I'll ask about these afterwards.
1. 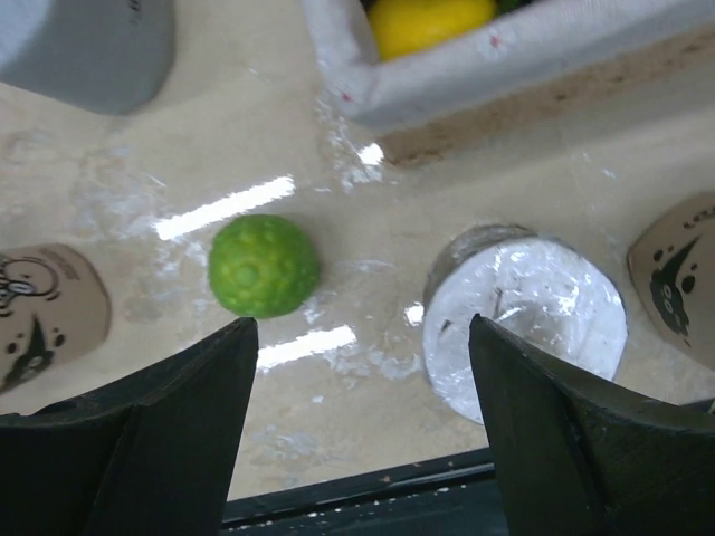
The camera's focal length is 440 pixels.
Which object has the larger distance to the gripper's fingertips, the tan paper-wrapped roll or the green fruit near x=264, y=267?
the tan paper-wrapped roll

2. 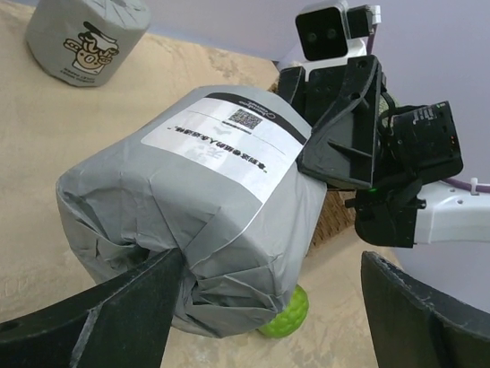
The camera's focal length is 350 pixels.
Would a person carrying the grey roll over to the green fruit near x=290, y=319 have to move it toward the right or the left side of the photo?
right

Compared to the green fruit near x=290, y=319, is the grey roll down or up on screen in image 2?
up

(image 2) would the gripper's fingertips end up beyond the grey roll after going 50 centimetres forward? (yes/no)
yes

